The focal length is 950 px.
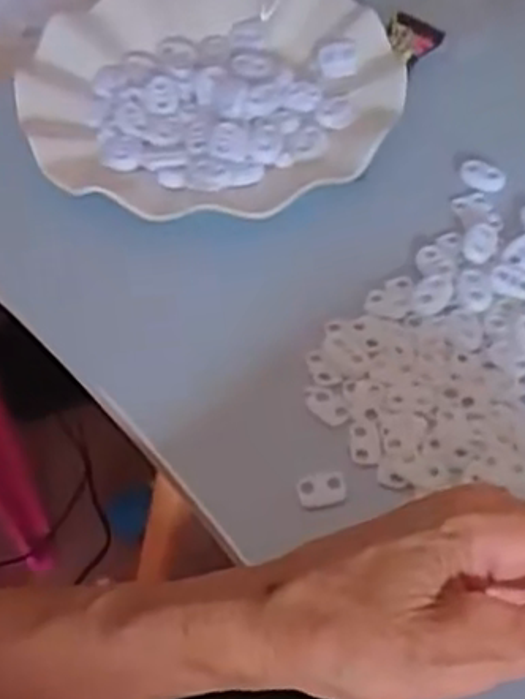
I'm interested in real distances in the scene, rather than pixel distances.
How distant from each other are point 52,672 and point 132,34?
346 millimetres

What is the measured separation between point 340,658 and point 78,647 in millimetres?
87

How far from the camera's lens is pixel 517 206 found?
438 mm

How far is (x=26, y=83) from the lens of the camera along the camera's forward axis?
488mm

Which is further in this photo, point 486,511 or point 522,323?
point 522,323

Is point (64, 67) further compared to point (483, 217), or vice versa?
point (64, 67)

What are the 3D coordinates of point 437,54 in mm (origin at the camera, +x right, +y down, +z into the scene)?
(92, -154, 503)

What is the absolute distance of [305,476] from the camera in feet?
1.167

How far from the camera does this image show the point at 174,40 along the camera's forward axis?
0.521 meters

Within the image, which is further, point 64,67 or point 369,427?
point 64,67

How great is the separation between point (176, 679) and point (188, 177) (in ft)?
0.764

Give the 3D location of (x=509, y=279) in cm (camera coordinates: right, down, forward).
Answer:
(10.7, -3.0, 40.9)

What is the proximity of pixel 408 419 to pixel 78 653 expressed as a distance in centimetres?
14.9

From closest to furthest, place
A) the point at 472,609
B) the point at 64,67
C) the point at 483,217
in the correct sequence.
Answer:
the point at 472,609 → the point at 483,217 → the point at 64,67

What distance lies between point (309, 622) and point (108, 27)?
14.33 inches

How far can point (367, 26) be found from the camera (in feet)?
1.635

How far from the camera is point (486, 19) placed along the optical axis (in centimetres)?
51.6

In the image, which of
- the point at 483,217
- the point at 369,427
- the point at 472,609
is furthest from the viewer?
the point at 483,217

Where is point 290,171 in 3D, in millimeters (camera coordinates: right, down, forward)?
(13, -83, 449)

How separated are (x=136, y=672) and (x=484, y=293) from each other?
212 millimetres

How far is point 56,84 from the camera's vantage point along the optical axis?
0.491 meters

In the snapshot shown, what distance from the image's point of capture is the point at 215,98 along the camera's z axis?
0.467 meters

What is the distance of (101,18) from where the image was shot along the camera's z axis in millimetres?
519
